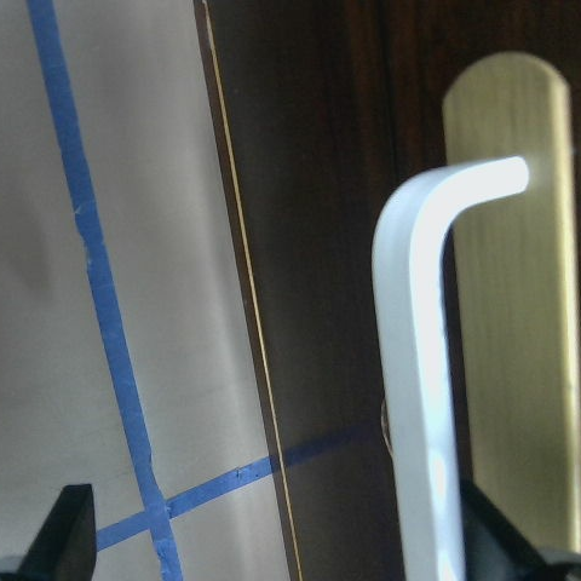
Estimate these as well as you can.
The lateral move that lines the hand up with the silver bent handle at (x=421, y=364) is 3.0cm to the right.
